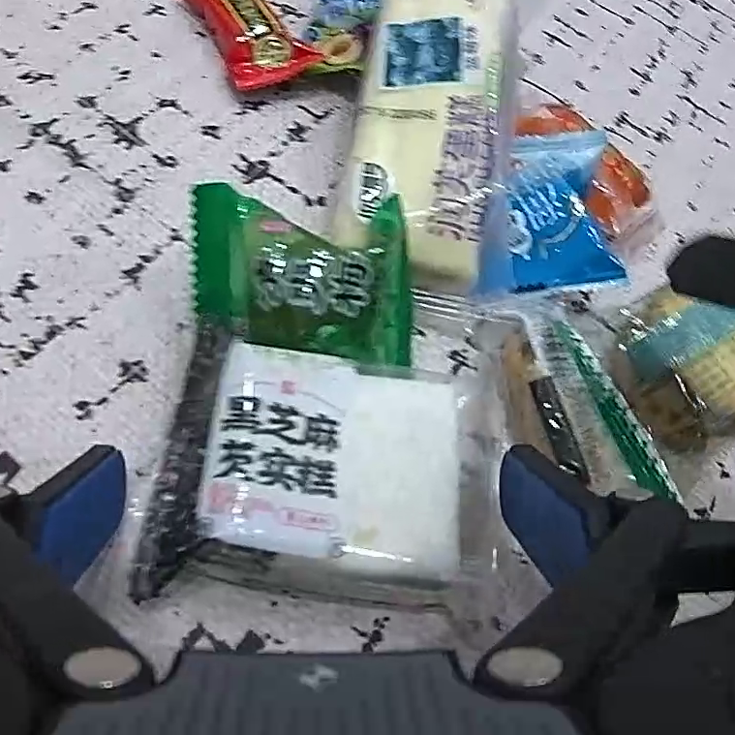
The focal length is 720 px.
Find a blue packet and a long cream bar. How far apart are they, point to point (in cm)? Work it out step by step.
Blue packet: pixel (544, 229), depth ≈ 19.8 cm
Long cream bar: pixel (434, 122), depth ≈ 20.0 cm
Offset across the image ≈ 4.4 cm
Depth offset = 20.0 − 19.8 = 0.2 cm
Straight-line distance = √(offset across the image² + depth offset²) = √(4.4² + 0.2²) = 4.4 cm
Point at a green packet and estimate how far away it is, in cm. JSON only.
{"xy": [321, 288], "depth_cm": 16.4}
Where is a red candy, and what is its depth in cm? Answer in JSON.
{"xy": [248, 25], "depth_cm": 24.6}
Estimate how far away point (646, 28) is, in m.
0.324
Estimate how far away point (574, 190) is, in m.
0.208
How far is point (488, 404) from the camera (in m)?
0.182
